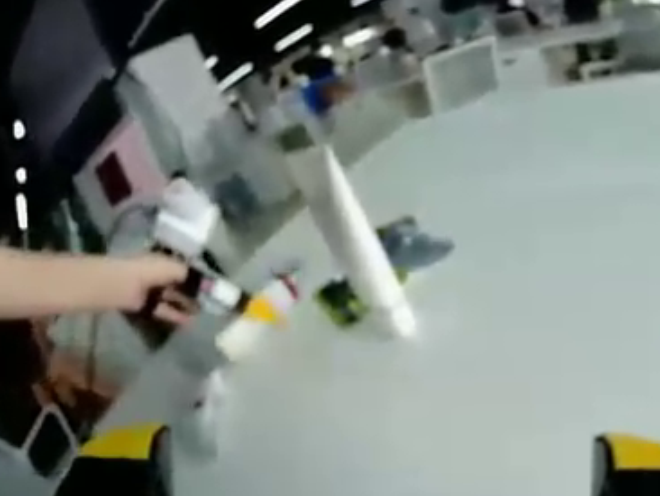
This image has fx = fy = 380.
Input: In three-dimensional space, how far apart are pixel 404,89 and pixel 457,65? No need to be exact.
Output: About 109 cm.
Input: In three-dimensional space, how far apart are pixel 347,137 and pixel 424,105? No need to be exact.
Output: About 67 cm.
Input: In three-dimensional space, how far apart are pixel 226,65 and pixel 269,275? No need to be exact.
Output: About 506 cm.
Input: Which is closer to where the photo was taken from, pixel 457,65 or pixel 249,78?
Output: Pixel 457,65.
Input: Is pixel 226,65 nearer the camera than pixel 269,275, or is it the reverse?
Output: Pixel 269,275.
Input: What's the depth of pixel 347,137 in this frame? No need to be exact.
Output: About 297 cm.
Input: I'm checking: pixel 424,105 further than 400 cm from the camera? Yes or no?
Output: No.
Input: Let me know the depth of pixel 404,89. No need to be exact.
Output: About 263 cm.
